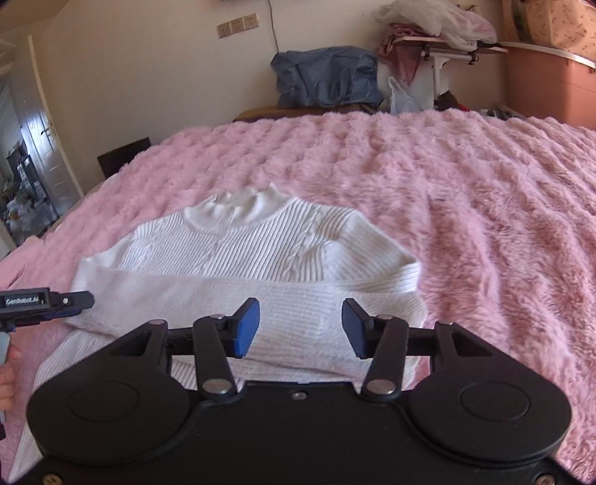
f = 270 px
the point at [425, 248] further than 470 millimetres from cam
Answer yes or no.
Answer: No
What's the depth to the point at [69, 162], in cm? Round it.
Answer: 202 centimetres
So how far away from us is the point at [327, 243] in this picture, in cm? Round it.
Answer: 27 centimetres
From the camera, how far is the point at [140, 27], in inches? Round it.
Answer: 48 inches
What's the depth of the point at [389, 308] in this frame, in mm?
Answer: 195 millimetres
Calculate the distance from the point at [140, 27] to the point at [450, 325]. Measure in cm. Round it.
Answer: 221 centimetres
